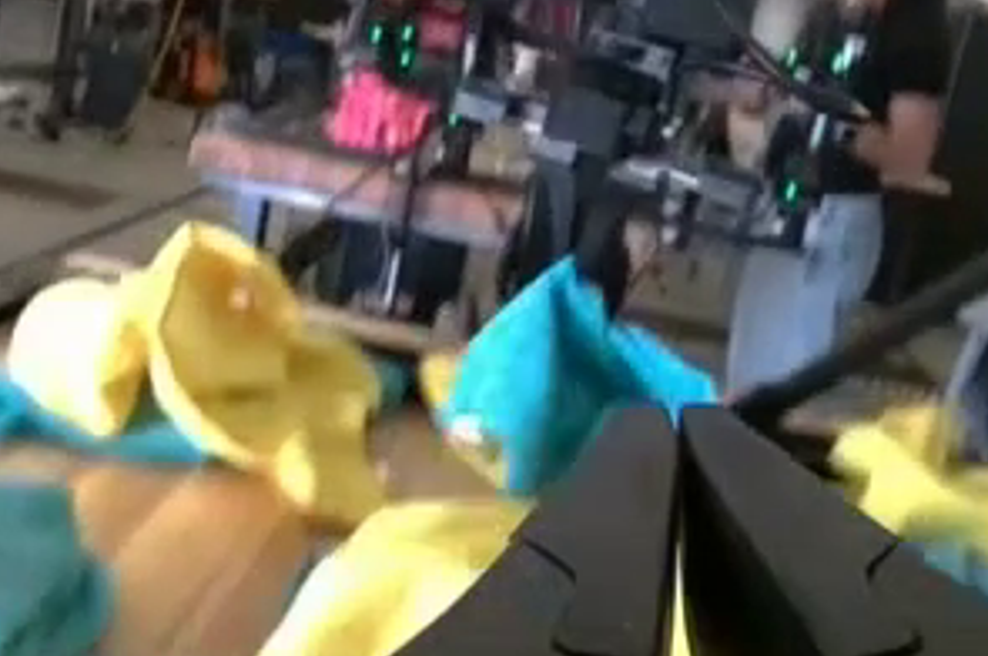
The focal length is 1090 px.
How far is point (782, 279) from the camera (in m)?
2.067
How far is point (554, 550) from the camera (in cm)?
7.3
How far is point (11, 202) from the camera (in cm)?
438.6
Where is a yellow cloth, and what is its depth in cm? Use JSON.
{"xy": [192, 329], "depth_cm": 59.8}
